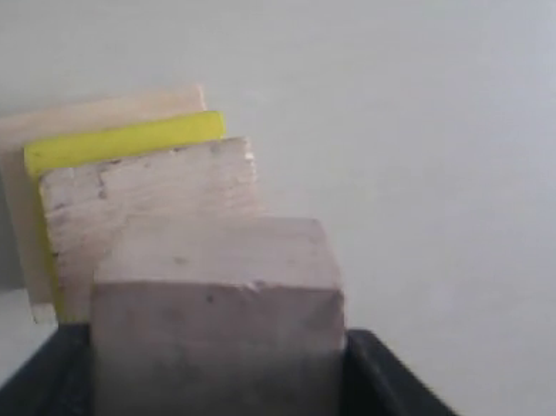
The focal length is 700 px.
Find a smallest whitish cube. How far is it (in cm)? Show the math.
Location: (219, 310)
Edge pixels: (94, 353), (341, 365)
Apparent size = √((341 - 94)² + (365 - 353)²) = 247 px
Real size ≈ 3.7 cm
Distance = focal length · real size / apparent size = 700 · 3.7 / 247 = 10.5 cm
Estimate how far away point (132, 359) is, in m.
0.11
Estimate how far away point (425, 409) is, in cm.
8.8
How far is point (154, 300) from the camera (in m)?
0.10
